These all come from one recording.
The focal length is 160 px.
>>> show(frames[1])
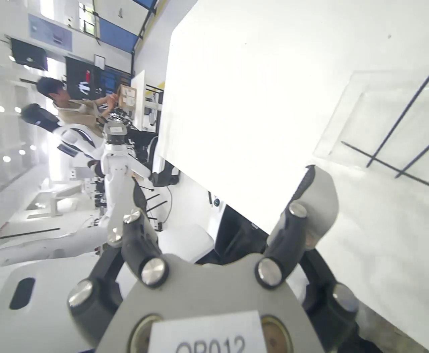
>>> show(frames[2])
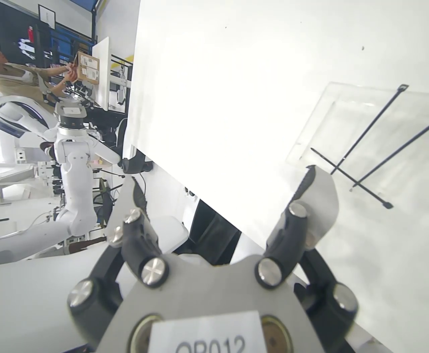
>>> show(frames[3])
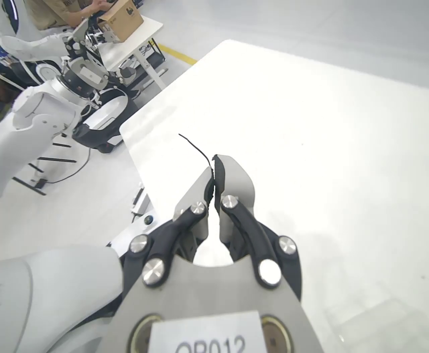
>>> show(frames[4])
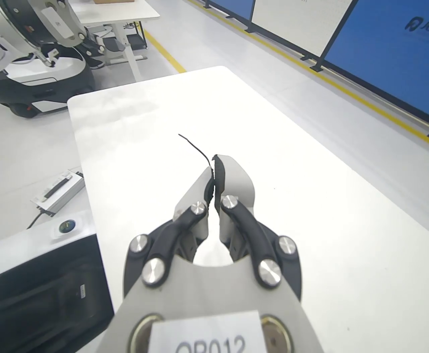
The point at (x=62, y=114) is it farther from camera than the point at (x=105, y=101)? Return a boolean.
true
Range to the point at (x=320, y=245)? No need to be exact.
12 inches
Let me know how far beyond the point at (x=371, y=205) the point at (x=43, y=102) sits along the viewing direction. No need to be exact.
36 inches
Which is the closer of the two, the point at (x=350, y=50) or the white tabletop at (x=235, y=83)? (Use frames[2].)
the point at (x=350, y=50)
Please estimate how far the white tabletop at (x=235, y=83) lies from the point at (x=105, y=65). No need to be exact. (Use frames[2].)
63 inches
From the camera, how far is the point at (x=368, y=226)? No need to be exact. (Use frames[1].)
7 inches
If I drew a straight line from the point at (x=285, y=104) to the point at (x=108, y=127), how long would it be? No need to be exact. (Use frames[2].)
99 inches
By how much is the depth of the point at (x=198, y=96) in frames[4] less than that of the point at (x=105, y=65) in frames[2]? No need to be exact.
30 inches
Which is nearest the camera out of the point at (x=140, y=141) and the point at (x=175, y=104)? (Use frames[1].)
the point at (x=175, y=104)
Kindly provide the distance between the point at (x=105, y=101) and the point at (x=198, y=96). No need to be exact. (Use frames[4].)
11 inches
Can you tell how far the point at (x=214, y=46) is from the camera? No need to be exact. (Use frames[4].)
82 inches
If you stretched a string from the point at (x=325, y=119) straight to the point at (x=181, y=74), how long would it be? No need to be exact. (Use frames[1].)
23 inches
